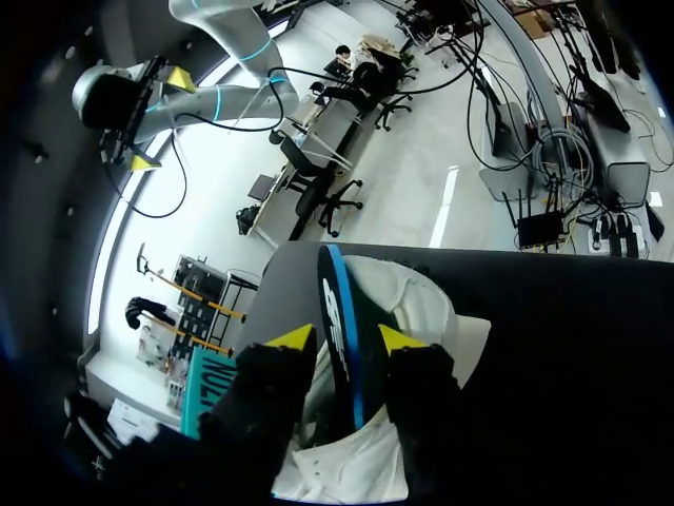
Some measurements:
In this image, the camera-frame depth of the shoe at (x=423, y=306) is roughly 0.4 ft.
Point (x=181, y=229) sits 8.1 ft from the camera.
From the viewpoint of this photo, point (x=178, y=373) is 7.8 ft away.
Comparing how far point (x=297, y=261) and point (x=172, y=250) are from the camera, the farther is point (x=172, y=250).
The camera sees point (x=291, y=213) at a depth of 10.4 ft.
